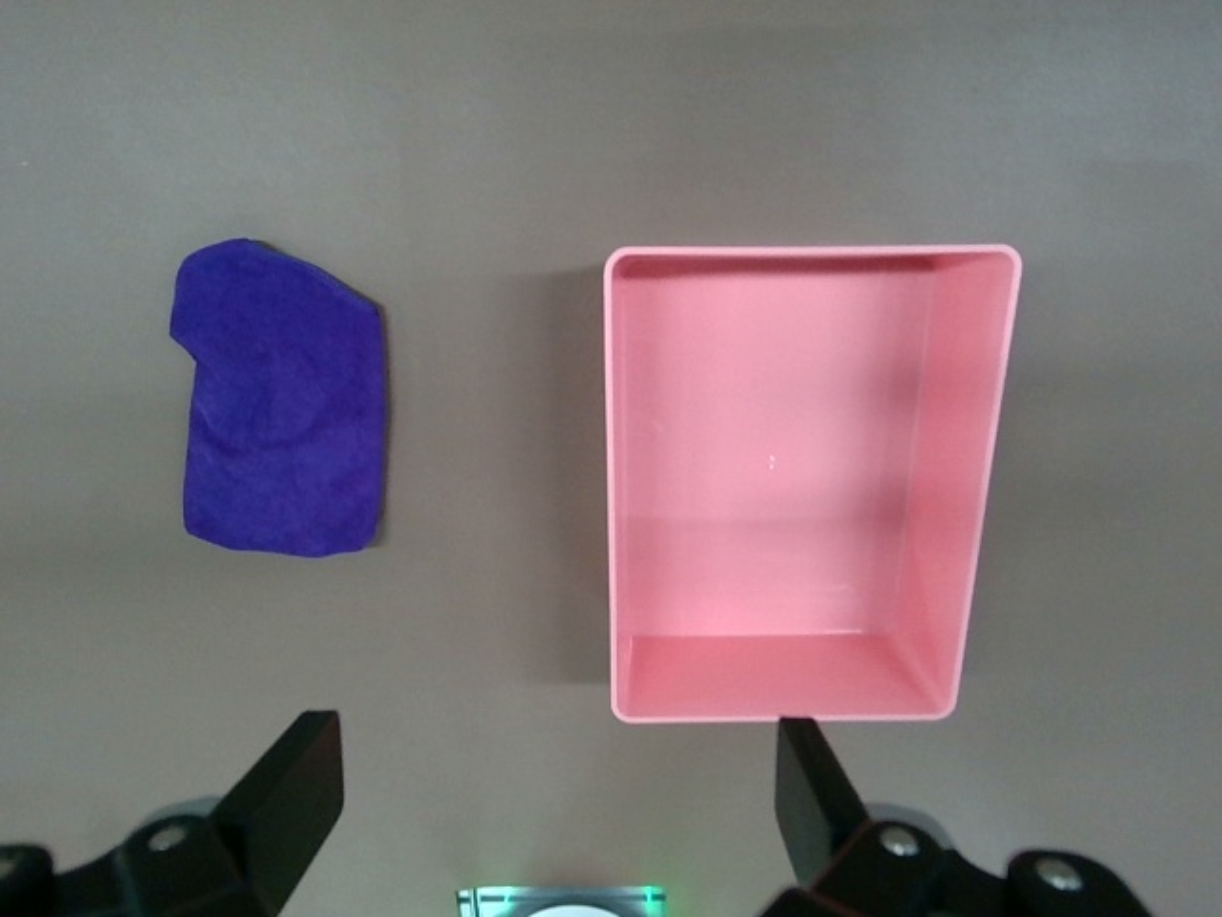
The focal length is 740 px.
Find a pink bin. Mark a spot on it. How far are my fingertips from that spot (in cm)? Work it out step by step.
Where the fingertips would meet: pixel (566, 730), depth ≈ 16.4 cm
Pink bin: pixel (804, 396), depth ≈ 54.6 cm
Ahead = object depth - fingertip depth = 54.6 - 16.4 = 38.2 cm
Right of the fingertips ≈ 15.0 cm
Down from the fingertips ≈ -10.8 cm
Straight-line distance = √(ahead² + right² + down²) = √(38.2² + 15.0² + (-10.8)²) = 42.4 cm
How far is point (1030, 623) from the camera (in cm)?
60.5
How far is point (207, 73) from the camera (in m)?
0.488
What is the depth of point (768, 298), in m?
0.526
